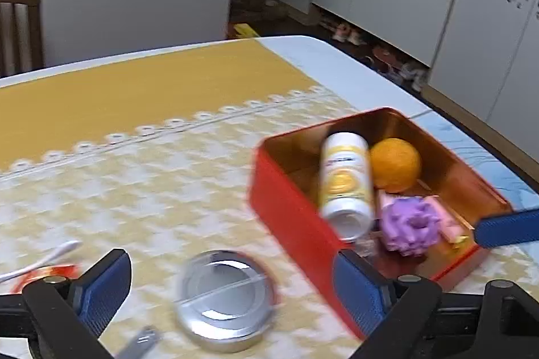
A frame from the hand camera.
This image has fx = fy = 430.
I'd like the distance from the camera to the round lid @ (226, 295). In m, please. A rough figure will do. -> 0.28 m
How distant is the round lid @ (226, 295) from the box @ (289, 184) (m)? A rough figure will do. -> 0.10 m
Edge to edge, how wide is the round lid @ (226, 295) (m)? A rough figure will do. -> 0.07 m
